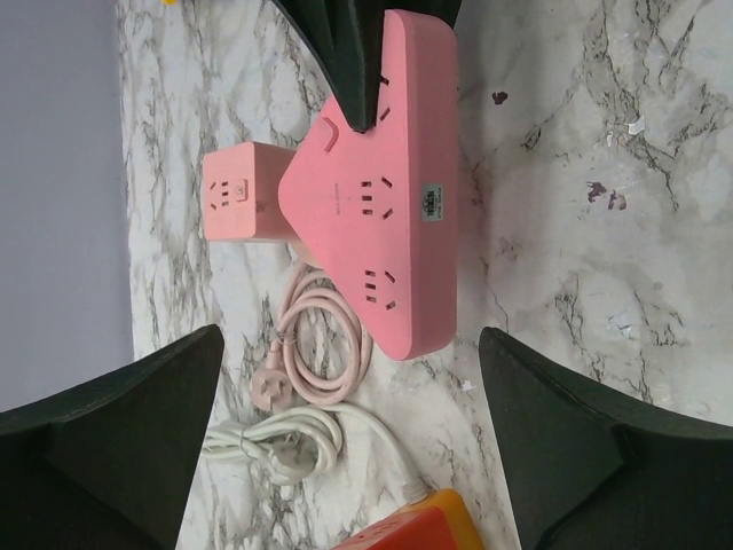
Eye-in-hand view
How far off is the spot at (87, 201) from whoever took this picture?
(A) 132.1 centimetres
(B) 61.4 centimetres
(C) 13.3 centimetres
(D) 28.6 centimetres
Answer:
B
What distance separates the spot at (181, 280) from the camera?
(A) 30.3 centimetres
(B) 52.4 centimetres
Answer:
B
So how far away from us is the spot at (268, 510) in this picture?
(A) 41.9 centimetres
(B) 23.2 centimetres
Answer:
A
What distance is the spot at (272, 504) from the camera at?
(A) 25.5 centimetres
(B) 41.5 centimetres
Answer:
B
How far is the spot at (573, 415) from me, looking through this camera?
(A) 30.8 centimetres
(B) 15.8 centimetres
(C) 4.2 centimetres
(D) 8.1 centimetres
Answer:
D
Can you tell how far the spot at (403, 174) is from the camera?
(A) 12.9 centimetres
(B) 8.9 centimetres
(C) 6.2 centimetres
(D) 18.7 centimetres
Answer:
D
